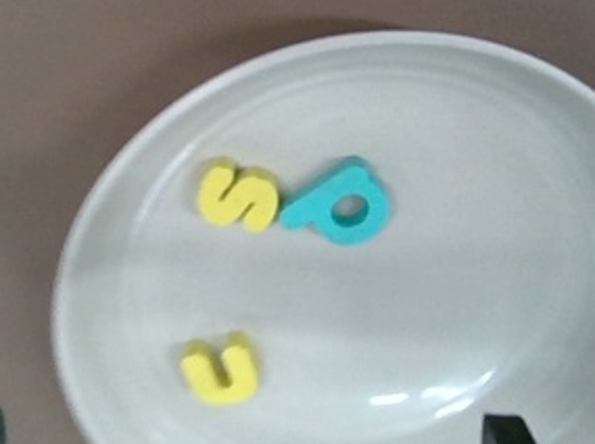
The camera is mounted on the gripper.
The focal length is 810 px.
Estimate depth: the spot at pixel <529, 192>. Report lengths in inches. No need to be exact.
Around 10 in
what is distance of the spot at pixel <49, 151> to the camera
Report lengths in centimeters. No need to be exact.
Around 25 cm
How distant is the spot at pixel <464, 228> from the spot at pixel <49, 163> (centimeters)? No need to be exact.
Around 13 cm
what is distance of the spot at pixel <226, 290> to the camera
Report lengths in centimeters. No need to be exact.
Around 27 cm
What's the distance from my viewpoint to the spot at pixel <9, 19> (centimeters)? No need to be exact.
Around 23 cm
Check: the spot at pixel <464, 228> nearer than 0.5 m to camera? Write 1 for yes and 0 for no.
1
